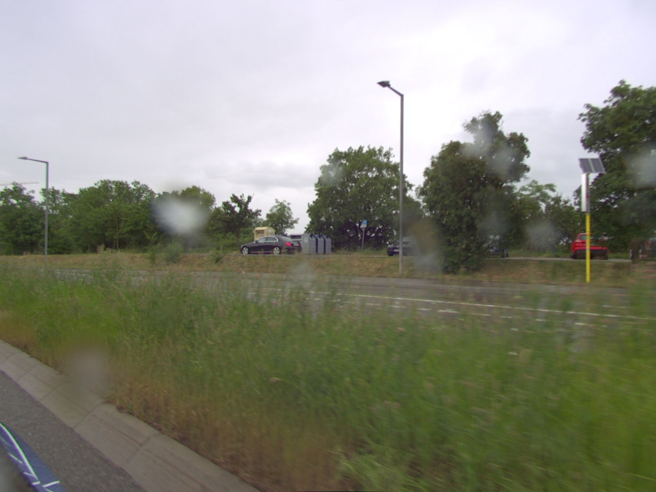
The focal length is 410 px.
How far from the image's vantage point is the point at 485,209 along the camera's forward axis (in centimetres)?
1665

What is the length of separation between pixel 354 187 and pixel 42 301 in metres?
32.5

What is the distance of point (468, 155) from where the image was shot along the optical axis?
16.2m

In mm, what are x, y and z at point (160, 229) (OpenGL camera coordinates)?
(-16104, 1575, -39954)

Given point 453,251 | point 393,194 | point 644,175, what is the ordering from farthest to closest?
1. point 393,194
2. point 453,251
3. point 644,175

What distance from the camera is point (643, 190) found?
13262mm

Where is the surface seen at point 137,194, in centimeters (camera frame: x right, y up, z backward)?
(-3395, 889, -7459)

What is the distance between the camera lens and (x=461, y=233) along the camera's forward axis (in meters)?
17.2

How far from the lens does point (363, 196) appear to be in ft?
116

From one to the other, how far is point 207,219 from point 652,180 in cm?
3750

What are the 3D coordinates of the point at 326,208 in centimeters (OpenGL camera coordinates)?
(-6, 334, -3742)

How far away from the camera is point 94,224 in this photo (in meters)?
45.7

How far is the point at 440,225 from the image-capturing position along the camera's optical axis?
17922 mm

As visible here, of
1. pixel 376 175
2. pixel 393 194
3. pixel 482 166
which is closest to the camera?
pixel 482 166

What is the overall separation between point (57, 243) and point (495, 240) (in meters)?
54.0

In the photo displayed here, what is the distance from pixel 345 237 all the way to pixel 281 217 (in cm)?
662

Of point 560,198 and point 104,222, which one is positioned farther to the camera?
point 104,222

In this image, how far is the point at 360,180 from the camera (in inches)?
1396

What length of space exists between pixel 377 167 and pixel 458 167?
20.3 meters

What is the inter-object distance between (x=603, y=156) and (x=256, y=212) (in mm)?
26217

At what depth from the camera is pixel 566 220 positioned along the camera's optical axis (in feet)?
102

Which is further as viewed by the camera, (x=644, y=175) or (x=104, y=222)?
(x=104, y=222)
